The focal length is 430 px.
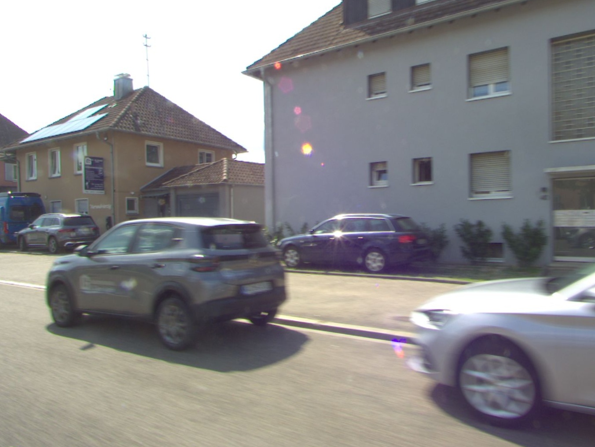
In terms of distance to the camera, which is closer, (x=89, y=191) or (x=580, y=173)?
(x=580, y=173)

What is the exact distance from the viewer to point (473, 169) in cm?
1211

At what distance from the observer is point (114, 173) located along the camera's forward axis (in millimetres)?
22908

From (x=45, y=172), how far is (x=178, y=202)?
1088 cm

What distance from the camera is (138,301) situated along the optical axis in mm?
5930

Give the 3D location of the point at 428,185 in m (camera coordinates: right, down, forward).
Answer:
(3.96, -1.11, 12.71)

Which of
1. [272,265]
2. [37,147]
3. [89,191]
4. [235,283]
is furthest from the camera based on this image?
[37,147]

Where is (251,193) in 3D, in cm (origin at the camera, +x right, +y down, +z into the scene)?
(-212, -133, 2063)

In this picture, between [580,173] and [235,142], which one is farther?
[235,142]

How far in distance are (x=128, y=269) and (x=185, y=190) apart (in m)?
15.7

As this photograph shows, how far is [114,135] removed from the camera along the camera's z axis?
22.9 m

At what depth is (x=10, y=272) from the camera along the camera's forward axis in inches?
556

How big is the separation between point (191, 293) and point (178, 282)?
0.81 ft

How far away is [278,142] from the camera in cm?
1627

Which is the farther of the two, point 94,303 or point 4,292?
point 4,292

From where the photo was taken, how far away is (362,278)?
1010 centimetres

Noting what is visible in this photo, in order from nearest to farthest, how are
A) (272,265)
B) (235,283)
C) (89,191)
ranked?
1. (235,283)
2. (272,265)
3. (89,191)

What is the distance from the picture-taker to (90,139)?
24.3 metres

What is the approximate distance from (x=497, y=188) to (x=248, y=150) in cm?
1985

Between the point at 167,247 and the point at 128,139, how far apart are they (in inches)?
753

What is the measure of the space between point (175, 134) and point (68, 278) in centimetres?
1920

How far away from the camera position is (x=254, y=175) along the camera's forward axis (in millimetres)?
21391

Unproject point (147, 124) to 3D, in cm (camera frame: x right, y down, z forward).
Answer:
(-784, -502, 2387)
